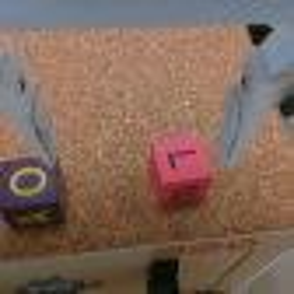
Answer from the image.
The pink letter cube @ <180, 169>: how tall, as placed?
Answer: 3.5 cm.
